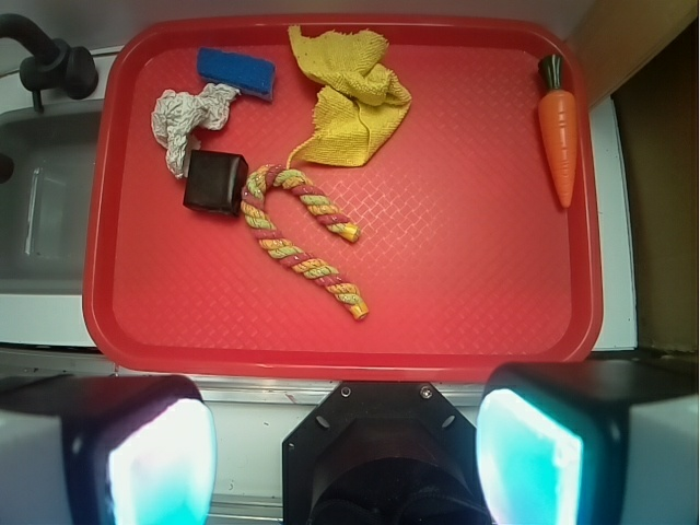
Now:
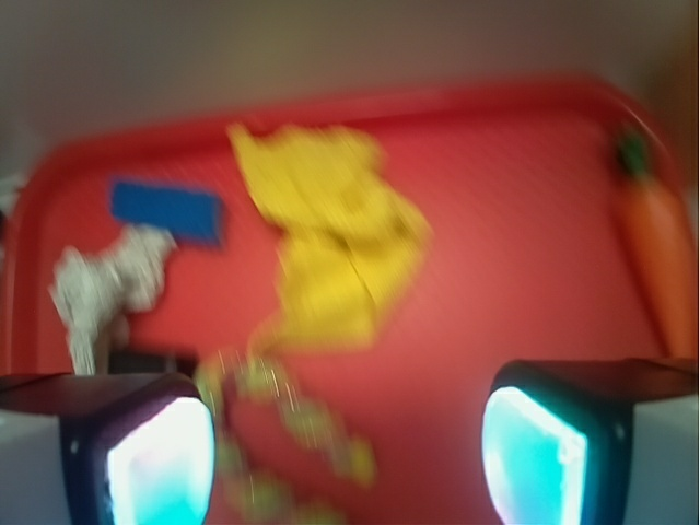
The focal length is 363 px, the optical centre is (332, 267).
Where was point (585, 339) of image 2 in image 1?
[503, 179]
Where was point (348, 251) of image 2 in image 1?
[357, 106]
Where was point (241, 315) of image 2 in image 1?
[281, 140]
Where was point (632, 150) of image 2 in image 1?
[548, 67]
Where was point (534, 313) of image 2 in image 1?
[471, 159]
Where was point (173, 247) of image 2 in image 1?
[237, 93]
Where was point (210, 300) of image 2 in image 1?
[260, 129]
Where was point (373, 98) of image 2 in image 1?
[384, 15]
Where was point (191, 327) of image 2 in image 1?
[246, 145]
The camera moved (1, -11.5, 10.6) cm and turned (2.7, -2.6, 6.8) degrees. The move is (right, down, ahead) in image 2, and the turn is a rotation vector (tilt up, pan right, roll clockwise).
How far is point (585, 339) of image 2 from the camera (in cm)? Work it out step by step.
In image 1: (503, 179)
Lens distortion: too large to triangulate
Estimated depth ≈ 18.6 cm
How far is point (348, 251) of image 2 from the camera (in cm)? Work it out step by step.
In image 1: (357, 106)
Lens distortion: small
With the camera's turn undone = (357, 106) rotated by (-2.7, 2.6, -6.8) degrees = (355, 123)
Disparity in y = 123 − 251 = -128 px
Pixels from centre = 123 − 267 = -144 px
Depth = (focal length × move down − pixels from centre × move ahead) / disparity = (363 × (-11.5) − (-144) × 10.6) / (-128) = (-4174.5 − (-1526.4)) / (-128) = -2648.1 / (-128) = 20.7 cm
